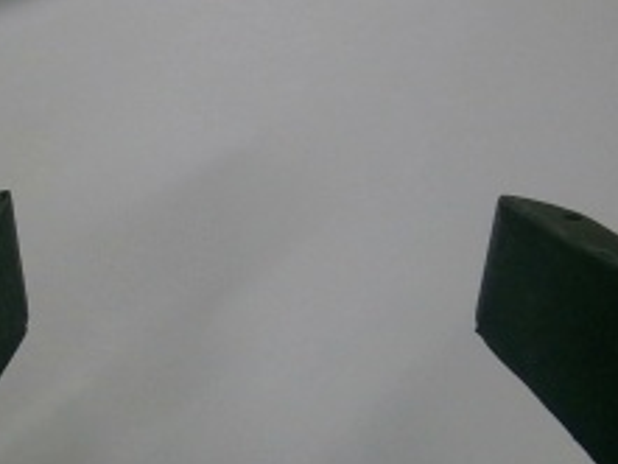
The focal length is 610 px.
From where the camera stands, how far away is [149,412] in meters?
0.16

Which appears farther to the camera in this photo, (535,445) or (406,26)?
(406,26)

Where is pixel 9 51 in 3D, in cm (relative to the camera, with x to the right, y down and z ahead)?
(-9.9, -6.0, 18.8)

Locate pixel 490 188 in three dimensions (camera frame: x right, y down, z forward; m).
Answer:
(0.065, -0.016, 0.237)

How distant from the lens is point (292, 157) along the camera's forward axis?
0.21 m

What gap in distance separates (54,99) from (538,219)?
15.2cm

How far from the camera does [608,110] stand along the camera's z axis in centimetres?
27.6

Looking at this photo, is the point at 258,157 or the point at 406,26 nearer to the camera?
the point at 258,157

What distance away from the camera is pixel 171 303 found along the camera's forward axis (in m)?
0.18

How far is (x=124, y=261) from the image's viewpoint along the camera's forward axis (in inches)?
6.93

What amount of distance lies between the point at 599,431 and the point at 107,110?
0.16 metres

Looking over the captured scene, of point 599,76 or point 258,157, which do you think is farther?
point 599,76

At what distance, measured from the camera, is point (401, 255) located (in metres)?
0.21

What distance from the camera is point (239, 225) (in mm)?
194

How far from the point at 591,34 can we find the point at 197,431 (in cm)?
24.5

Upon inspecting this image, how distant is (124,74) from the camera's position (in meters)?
0.20

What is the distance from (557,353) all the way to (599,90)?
21.4cm

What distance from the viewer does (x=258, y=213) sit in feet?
0.65

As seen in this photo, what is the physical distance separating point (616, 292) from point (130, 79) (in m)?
0.16

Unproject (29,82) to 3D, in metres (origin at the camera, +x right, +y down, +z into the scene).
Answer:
(-0.091, -0.049, 0.187)

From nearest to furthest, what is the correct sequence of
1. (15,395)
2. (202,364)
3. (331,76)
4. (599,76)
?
(15,395)
(202,364)
(331,76)
(599,76)

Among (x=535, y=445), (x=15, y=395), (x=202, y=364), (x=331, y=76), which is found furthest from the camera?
(x=331, y=76)
